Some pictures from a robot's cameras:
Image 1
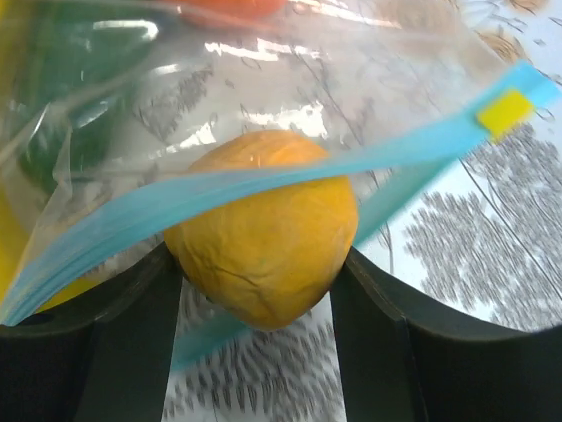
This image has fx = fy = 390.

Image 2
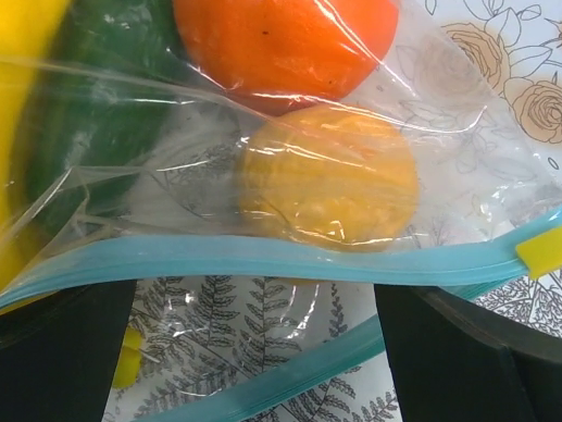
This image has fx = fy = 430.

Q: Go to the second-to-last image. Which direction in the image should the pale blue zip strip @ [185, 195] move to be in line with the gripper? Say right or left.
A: Right
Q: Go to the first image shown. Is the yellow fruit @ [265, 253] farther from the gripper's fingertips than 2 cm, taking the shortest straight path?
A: Yes
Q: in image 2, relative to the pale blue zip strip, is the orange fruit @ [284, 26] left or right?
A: Right
